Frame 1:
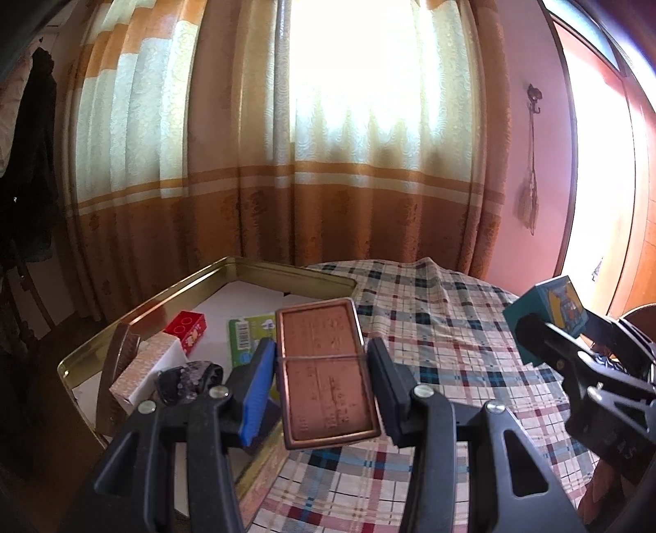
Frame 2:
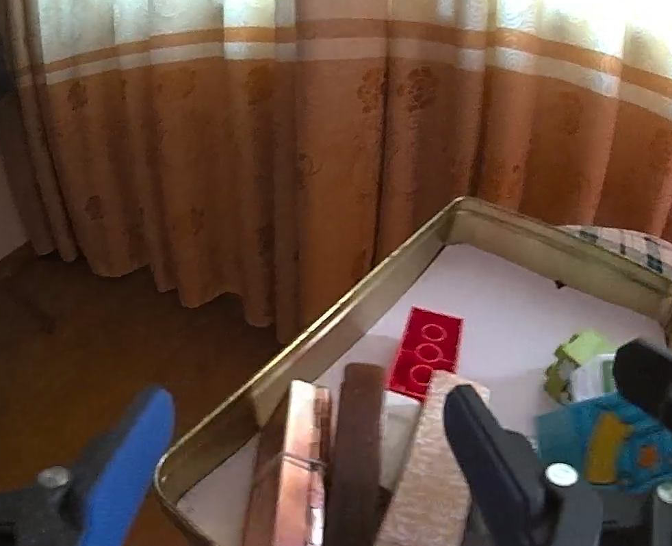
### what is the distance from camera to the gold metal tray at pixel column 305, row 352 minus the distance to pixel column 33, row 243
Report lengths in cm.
about -111.5 centimetres

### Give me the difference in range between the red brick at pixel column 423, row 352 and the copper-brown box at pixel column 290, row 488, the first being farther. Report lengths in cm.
about 8.6 centimetres

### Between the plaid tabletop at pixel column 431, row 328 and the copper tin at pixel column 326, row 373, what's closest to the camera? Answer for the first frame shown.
the copper tin

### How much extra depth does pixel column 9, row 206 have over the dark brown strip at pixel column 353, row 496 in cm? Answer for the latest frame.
about 108.7 centimetres

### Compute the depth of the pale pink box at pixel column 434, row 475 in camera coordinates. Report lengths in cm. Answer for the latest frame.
about 12.6 centimetres

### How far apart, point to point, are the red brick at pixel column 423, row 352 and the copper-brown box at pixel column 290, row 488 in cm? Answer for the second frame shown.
about 10.8 centimetres

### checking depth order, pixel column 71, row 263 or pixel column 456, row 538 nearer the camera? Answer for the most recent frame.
pixel column 456, row 538

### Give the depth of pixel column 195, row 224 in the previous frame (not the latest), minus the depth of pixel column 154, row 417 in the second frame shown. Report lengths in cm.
54.6 centimetres

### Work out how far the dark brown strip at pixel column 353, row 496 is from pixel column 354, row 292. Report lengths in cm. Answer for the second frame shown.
about 10.8 centimetres

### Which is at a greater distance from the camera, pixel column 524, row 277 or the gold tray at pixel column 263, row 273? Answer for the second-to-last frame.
pixel column 524, row 277

